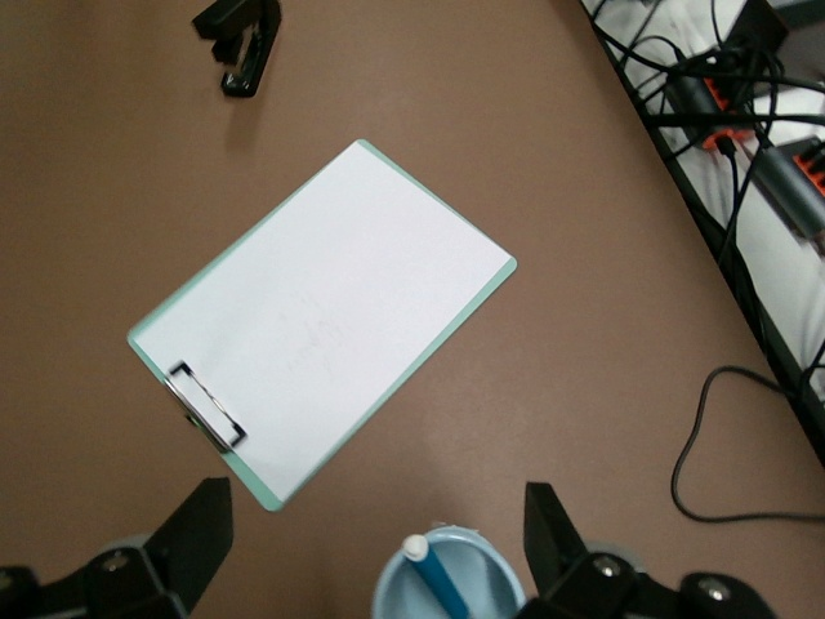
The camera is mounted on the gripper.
> What's the offset between my fingertips and the blue marker, per axis of my own frame? Use inches. Round it.
1 to the right; 4 down; 5 forward
